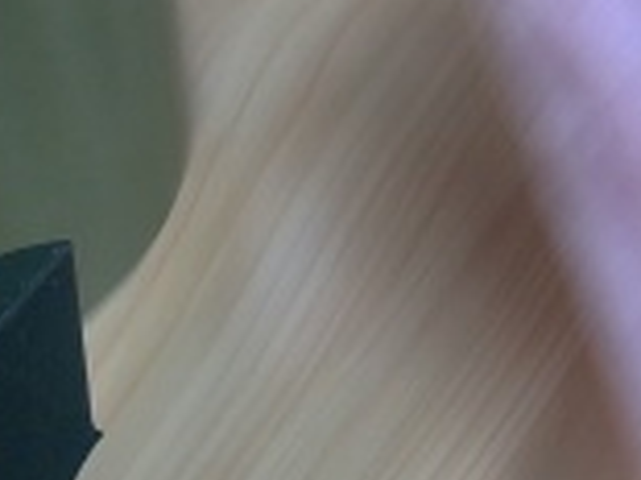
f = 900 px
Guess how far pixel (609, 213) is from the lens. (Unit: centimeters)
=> 23.3 cm
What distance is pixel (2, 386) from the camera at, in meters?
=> 0.082 m
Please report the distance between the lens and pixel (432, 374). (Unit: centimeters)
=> 20.6 cm
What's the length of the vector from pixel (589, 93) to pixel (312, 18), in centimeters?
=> 8.7 cm
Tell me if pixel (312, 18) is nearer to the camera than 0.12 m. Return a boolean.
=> false
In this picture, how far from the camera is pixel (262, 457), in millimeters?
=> 196 mm
